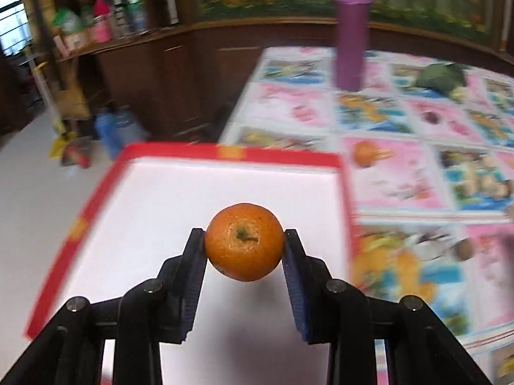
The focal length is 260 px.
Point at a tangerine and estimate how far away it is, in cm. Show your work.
Location: (244, 241)
Endpoints: (207, 228), (281, 255)
Size in pixels = √((281 - 207)² + (255 - 228)²) = 79 px
True size ≈ 3.4 cm
Depth = focal length × true size / size in pixels = 260 × 3.4 / 79 = 11.2 cm
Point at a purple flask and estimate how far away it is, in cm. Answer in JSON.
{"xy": [351, 31], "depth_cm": 38.5}
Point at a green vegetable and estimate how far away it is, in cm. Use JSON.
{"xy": [441, 77], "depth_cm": 41.7}
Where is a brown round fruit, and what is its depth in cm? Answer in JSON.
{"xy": [462, 249], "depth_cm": 19.4}
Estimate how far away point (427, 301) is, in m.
0.168
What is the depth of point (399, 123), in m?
0.368
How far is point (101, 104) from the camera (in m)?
1.859
